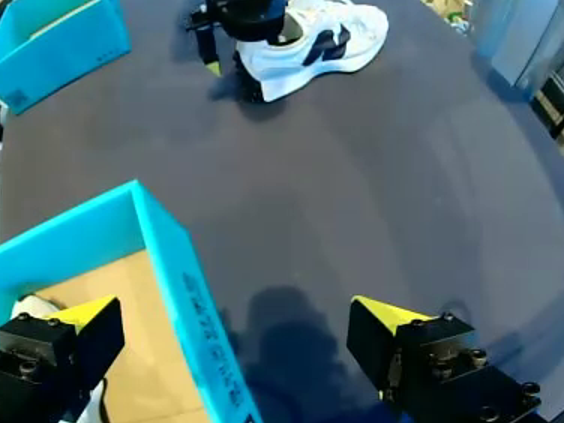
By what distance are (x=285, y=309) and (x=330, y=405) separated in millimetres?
128

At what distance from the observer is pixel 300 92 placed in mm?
463

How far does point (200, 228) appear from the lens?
0.389 meters

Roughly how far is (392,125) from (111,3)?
57.0 cm

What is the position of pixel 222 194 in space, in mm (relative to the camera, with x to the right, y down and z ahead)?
(-76, -22, 405)

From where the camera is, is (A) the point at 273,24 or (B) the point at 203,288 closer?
(A) the point at 273,24

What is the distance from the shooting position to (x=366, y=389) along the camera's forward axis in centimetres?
31.4

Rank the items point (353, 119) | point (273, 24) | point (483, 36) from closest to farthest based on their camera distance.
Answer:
point (273, 24), point (353, 119), point (483, 36)

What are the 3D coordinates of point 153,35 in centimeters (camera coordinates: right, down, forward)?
(-25.6, -36.2, 54.0)

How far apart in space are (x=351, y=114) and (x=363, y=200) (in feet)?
0.443

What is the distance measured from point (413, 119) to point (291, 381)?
0.393m

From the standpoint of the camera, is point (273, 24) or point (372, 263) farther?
point (372, 263)

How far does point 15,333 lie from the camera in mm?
55

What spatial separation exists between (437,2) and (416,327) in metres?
2.278

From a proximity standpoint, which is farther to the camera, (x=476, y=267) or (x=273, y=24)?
(x=476, y=267)

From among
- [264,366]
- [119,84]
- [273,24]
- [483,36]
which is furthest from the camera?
[483,36]

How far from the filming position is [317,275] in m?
0.365

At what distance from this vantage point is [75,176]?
0.423 m

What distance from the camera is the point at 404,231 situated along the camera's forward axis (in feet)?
1.246

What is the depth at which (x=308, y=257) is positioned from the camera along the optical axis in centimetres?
37.3

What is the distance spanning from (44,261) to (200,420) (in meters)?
0.259

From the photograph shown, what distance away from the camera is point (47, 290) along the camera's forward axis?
35.0 cm

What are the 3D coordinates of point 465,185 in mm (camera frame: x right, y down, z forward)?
(264, -31, 399)
